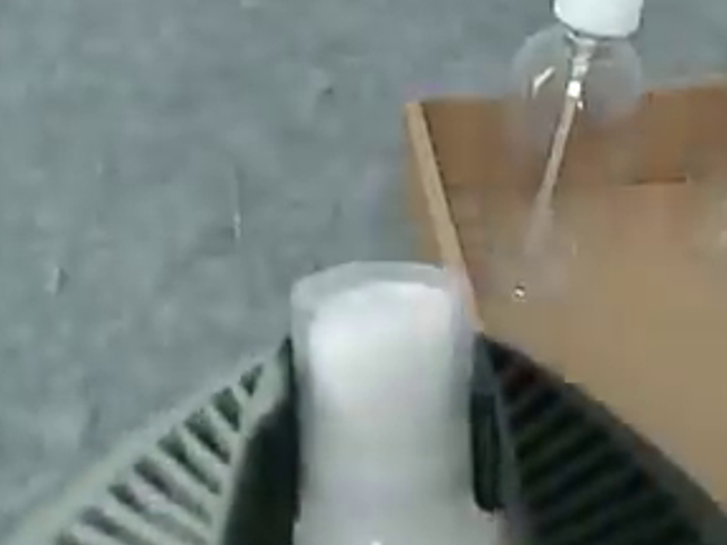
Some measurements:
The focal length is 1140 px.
Q: What's the camera depth reading for the spot at pixel 130,16 (metres)?
A: About 0.473 m.
Q: What's the camera depth reading for the spot at pixel 302,176 (metres)?
A: About 0.429 m.
Q: What's the camera depth reading for the spot at pixel 469,11 (metres)?
A: About 0.483 m.
